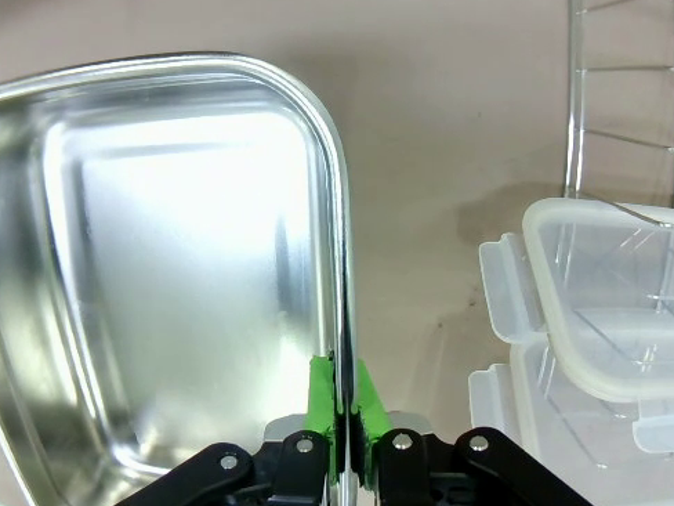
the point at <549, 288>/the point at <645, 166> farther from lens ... the point at <645, 166>
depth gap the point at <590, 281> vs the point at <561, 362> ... 11 cm
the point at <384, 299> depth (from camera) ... 32 cm
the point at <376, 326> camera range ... 33 cm
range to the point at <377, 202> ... 31 cm
